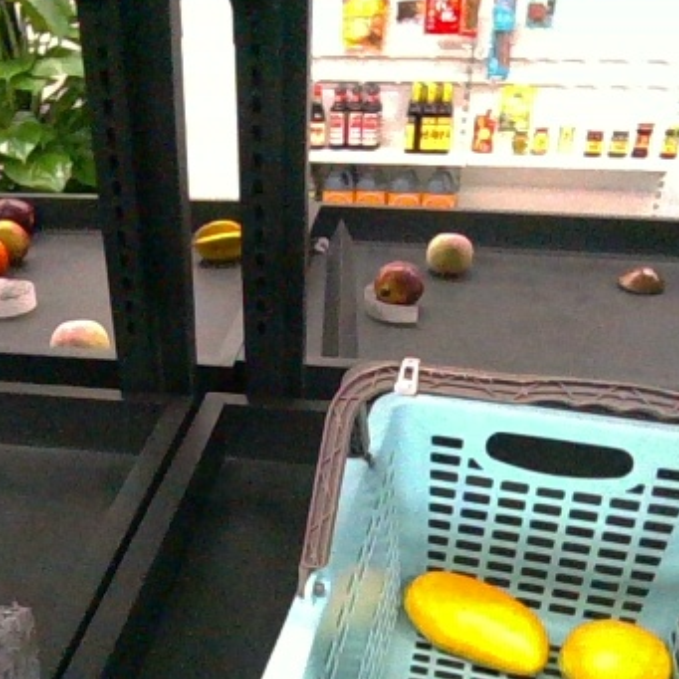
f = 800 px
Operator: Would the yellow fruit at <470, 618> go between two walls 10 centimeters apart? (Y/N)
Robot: Y.
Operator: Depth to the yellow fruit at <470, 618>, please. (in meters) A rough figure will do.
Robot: It's 0.62 meters away.
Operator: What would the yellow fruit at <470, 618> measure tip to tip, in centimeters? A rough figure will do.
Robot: I'd put the yellow fruit at <470, 618> at 11 centimeters.
